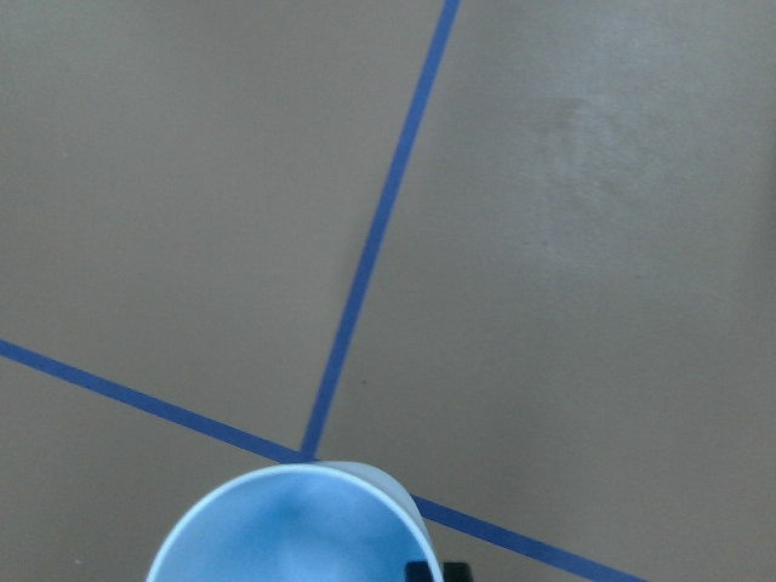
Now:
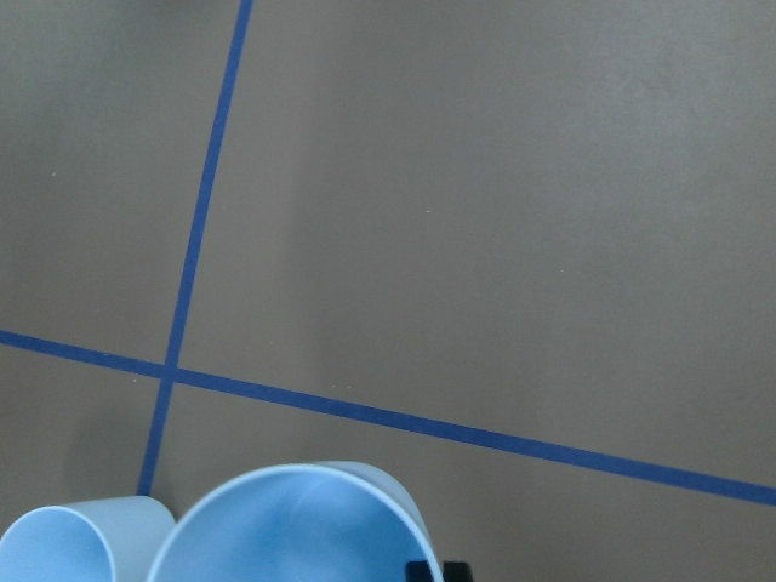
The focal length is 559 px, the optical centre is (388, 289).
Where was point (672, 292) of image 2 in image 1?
[264, 261]
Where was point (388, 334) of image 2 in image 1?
[23, 270]
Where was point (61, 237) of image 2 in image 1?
out of view
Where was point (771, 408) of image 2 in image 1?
[321, 376]
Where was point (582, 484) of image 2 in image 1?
[151, 426]
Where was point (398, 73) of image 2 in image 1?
[84, 29]
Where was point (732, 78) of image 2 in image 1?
[359, 70]
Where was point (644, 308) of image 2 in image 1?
[237, 273]
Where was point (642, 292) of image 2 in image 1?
[239, 258]
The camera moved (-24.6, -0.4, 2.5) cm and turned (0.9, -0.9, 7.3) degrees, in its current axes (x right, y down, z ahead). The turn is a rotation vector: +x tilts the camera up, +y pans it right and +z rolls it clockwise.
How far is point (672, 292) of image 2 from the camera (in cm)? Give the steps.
In image 1: (264, 261)
Lens distortion: small
Corrected for the turn = (264, 261) rotated by (-0.9, 0.9, -7.3) degrees = (271, 285)
Parallax in x = 271 - 672 = -401 px
Pixels from centre = 271 - 388 = -117 px
Depth = (focal length * move right - pixels from centre * move ahead) / parallax = (559 * (-24.6) - (-117) * 2.5) / (-401) = (-13751.4 - (-292.5)) / (-401) = -13458.9 / (-401) = 33.6 cm
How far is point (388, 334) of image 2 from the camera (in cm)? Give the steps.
In image 1: (23, 270)
Lens distortion: small
Corrected for the turn = (23, 270) rotated by (-0.9, 0.9, -7.3) degrees = (36, 324)
Parallax in x = 36 - 388 = -352 px
Pixels from centre = 36 - 388 = -352 px
Depth = (focal length * move right - pixels from centre * move ahead) / parallax = (559 * (-24.6) - (-352) * 2.5) / (-352) = (-13751.4 - (-880)) / (-352) = -12871.4 / (-352) = 36.6 cm
